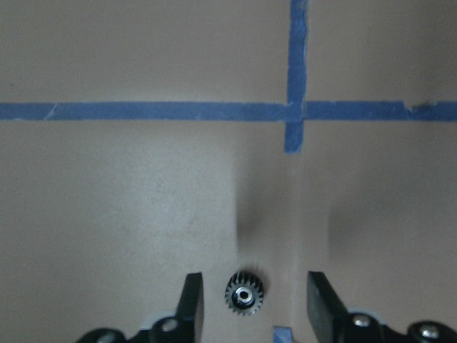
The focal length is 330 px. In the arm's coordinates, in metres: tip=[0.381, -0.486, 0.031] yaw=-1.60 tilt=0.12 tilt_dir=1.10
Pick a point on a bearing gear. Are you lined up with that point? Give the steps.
Bearing gear: pixel (245, 287)
Spot straight below the gripper: (256, 268)
Error right in the picture: about -0.007 m
Error up in the picture: about -0.009 m
Picture right, in the arm's axes = (cos(yaw), sin(yaw)) = (cos(-1.60), sin(-1.60)) = (-0.029, -1.000)
Picture up, in the arm's axes = (-sin(yaw), cos(yaw)) = (1.000, -0.029)
Move = error right * picture right + error up * picture up = -0.007 * (-0.029, -1.000) + (-0.009) * (1.000, -0.029) = (-0.009, 0.007) m
New position = tip + move = (0.381, -0.486) + (-0.009, 0.007) = (0.372, -0.479) m
Length of the move = sqrt((-0.009)^2 + 0.007^2) = 0.011 m
Lined up (within 0.02 m)? 0.011 < 0.02, so yes
